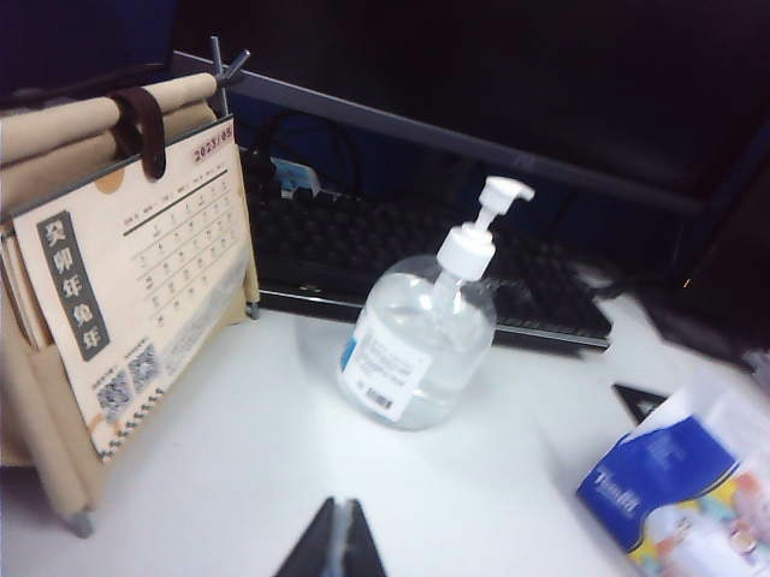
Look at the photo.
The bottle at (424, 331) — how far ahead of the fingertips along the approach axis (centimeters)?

20.8

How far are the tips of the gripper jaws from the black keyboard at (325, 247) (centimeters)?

35.4

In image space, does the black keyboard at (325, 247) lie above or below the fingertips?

Above.

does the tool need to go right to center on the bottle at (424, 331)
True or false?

True.

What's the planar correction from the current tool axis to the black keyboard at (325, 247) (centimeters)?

left by 5.0, down by 10.3

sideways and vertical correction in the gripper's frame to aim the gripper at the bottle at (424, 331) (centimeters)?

right by 2.4, down by 10.0

